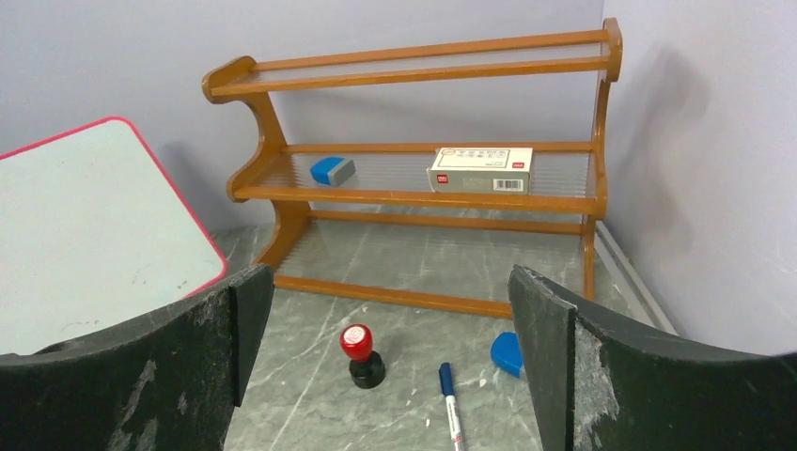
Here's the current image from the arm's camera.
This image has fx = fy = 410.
fingertip distance (the marker @ (446,378)) (mm): 349
